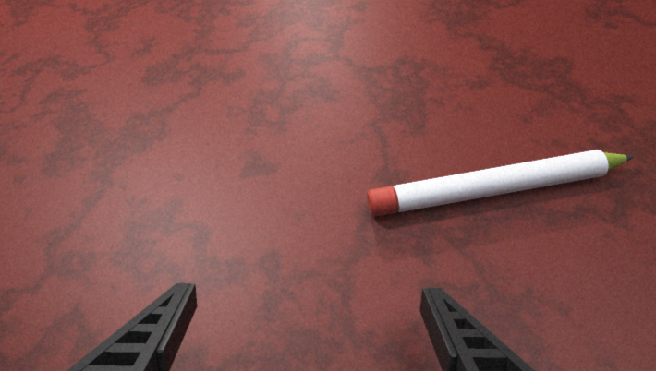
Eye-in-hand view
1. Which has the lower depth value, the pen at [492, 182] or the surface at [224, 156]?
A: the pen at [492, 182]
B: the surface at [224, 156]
A
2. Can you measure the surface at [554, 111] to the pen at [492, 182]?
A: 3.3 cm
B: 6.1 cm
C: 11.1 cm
B
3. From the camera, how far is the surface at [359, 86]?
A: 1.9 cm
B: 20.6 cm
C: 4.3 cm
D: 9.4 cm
B
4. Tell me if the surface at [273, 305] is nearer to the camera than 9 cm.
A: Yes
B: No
B
